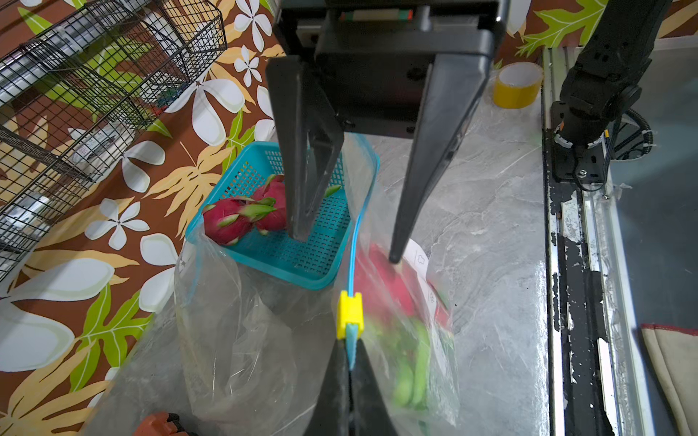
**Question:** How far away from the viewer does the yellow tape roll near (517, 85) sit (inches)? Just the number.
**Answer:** 20.9

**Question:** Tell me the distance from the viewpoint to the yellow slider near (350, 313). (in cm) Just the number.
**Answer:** 9.1

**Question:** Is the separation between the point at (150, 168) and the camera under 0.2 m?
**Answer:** No

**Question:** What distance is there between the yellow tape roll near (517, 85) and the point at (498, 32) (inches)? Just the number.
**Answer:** 22.6

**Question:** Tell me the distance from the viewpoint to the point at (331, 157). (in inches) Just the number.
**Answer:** 6.0

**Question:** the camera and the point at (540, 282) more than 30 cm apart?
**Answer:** Yes

